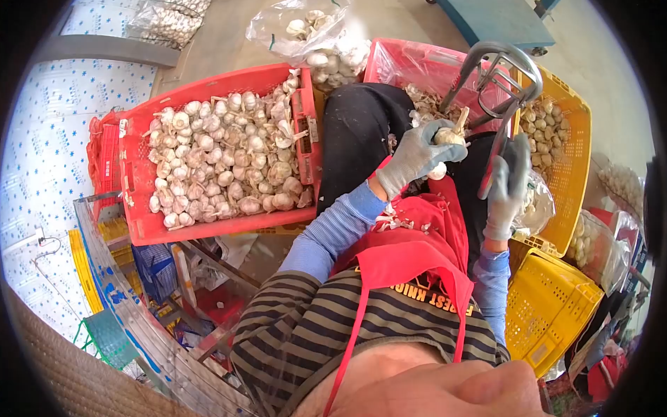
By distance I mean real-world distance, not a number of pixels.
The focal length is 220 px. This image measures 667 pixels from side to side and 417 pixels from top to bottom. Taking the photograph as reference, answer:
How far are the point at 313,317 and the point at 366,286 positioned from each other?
7.1 cm

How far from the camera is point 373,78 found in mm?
537

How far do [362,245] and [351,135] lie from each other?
0.709ft

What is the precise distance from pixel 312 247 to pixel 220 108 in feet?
1.72

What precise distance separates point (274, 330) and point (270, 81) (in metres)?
0.64

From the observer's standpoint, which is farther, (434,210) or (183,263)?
(183,263)

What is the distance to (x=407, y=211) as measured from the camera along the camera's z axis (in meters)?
0.46

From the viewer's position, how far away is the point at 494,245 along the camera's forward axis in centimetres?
29.5

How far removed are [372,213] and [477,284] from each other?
0.809ft

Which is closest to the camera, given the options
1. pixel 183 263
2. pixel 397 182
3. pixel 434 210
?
pixel 397 182

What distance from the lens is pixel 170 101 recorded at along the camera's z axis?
18.22 inches

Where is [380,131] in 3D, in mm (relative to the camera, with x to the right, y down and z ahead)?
(100, -163, 431)

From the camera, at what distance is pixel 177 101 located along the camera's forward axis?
1.560 ft

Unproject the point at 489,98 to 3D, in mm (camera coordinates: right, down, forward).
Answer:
(447, -317, 440)

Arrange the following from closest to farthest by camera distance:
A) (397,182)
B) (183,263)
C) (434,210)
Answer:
(397,182) → (434,210) → (183,263)

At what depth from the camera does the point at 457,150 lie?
0.28m

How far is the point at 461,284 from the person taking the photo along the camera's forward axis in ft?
0.81

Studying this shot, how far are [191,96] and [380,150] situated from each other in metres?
0.57

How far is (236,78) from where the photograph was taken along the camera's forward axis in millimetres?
493

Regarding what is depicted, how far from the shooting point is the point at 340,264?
0.40 meters

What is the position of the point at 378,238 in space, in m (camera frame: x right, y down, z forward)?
(0.093, 0.061, 0.433)
